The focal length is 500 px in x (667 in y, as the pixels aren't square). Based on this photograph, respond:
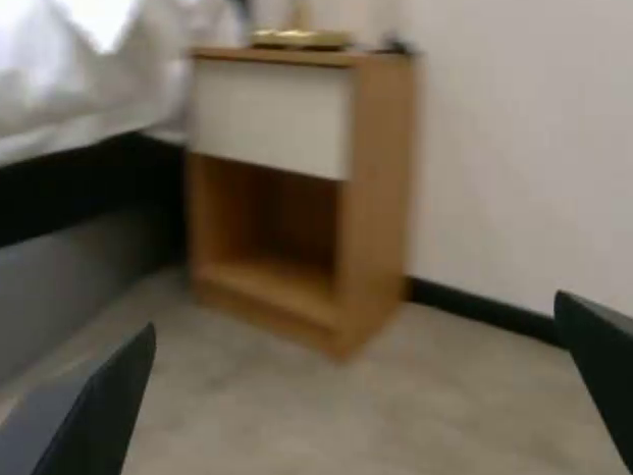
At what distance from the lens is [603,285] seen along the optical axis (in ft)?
3.25

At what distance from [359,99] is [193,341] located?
0.49 meters

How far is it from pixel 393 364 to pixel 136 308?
22.71 inches

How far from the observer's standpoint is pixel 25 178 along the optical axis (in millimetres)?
869

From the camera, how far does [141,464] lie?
0.72 meters

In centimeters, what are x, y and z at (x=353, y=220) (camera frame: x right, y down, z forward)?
(6.8, -2.2, 93.1)

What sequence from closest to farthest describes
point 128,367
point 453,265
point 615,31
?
point 128,367 < point 615,31 < point 453,265

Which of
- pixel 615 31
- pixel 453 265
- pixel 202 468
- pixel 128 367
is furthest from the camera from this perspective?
pixel 453 265

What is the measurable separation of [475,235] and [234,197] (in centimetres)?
55.5

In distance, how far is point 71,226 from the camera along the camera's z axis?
38.55 inches

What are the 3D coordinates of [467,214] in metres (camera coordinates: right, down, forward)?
(0.334, -0.037, 1.114)

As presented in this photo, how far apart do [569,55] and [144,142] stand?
87.3cm

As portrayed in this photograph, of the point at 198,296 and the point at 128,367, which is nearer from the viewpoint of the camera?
the point at 128,367

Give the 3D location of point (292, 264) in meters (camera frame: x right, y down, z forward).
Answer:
(-0.058, 0.050, 1.197)

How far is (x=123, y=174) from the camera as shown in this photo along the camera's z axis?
42.16 inches

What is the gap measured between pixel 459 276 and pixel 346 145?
1.400 feet

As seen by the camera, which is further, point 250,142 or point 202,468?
point 250,142

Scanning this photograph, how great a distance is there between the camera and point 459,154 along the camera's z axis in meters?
1.10

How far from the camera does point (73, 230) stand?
0.99m

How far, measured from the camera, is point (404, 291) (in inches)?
46.77

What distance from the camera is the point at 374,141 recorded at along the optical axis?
958 mm

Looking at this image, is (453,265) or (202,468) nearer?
(202,468)

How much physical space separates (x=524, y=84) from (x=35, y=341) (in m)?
1.01
